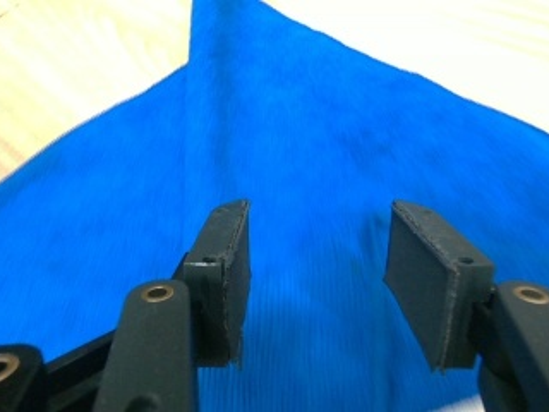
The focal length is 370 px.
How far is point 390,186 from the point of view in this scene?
0.168m

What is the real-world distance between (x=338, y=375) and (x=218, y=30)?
202 millimetres

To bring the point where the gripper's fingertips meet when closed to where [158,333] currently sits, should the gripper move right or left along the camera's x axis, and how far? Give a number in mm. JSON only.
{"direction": "left", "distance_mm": 31}

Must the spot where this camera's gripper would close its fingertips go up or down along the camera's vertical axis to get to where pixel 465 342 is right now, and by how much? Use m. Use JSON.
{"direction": "down", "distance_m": 0.021}

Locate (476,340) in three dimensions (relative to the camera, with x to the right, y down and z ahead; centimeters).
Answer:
(3.9, 2.6, 7.1)

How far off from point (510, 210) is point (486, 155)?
1.11 inches

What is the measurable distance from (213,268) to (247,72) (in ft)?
0.532

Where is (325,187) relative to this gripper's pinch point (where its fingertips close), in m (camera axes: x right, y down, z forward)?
(0.011, -0.015, 0.059)

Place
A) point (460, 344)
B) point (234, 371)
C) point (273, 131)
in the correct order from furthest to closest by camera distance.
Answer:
1. point (273, 131)
2. point (234, 371)
3. point (460, 344)

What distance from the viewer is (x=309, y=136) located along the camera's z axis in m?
0.185

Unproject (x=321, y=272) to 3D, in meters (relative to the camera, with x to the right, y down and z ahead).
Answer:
(0.020, 0.027, 0.154)

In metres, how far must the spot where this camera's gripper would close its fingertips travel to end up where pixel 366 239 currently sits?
0.054

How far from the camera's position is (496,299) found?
0.213ft

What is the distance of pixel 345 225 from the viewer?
0.162 m

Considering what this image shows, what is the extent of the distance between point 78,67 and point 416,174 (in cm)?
20.8

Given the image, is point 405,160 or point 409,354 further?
point 405,160

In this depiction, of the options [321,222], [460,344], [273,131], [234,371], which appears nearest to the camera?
[460,344]

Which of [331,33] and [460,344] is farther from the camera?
[331,33]

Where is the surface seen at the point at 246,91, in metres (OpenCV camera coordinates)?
(-0.015, -0.062, 0.204)

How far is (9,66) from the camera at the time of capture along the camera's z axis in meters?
0.241

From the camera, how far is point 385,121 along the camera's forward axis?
18.4 centimetres

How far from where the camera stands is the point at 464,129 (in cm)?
17.5

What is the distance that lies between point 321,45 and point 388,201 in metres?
0.105

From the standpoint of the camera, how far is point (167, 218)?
6.88 inches

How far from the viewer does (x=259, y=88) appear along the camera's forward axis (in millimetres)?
203

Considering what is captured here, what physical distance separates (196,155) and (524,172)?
15.2 cm

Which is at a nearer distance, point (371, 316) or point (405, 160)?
point (371, 316)
